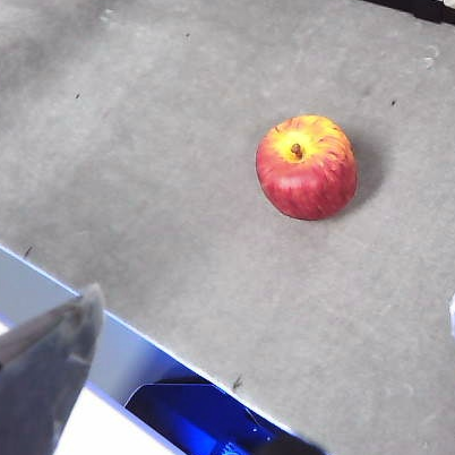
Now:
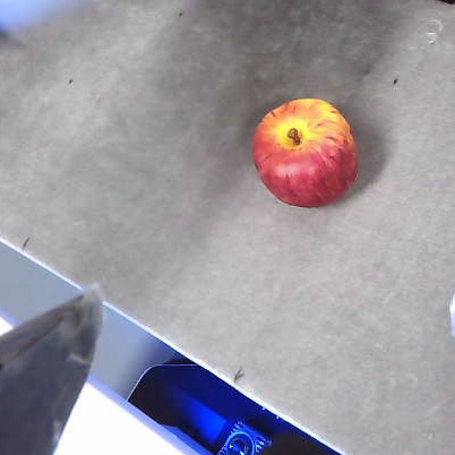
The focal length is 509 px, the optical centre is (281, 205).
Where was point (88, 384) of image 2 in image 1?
[87, 388]
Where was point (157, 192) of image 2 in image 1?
[160, 204]
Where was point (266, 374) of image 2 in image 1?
[264, 383]
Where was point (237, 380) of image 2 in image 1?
[235, 389]
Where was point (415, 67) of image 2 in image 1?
[413, 90]
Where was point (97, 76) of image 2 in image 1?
[104, 91]
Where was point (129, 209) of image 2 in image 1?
[132, 220]
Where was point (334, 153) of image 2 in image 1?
[335, 167]
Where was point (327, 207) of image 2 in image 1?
[327, 221]
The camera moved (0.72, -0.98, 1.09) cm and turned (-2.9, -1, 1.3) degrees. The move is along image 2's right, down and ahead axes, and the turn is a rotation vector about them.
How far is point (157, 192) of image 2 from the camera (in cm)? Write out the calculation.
Match in image 1: (160, 204)
Lens distortion: small
Without the rotation = (160, 204) rotated by (2.9, 1, -1.3) degrees = (169, 181)
Parallax in x = 169 - 157 = 12 px
Pixels from centre = 169 - 281 = -112 px
Depth = (focal length * move right - pixels from centre * move ahead) / parallax = (509 * 0.72 - (-112) * 1.09) / 12 = (366.48 - (-122.08)) / 12 = 488.56 / 12 = 40.7 cm
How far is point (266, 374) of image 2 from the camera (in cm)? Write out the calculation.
Match in image 1: (264, 383)
Lens distortion: small
Without the rotation = (264, 383) rotated by (2.9, 1, -1.3) degrees = (277, 355)
Parallax in y = 355 - 374 = -19 px
Pixels from centre = 355 - 205 = 150 px
Depth = (focal length * move down - pixels from centre * move ahead) / parallax = (509 * (-0.98) - 150 * 1.09) / (-19) = (-498.82 - 163.5) / (-19) = -662.32 / (-19) = 34.9 cm
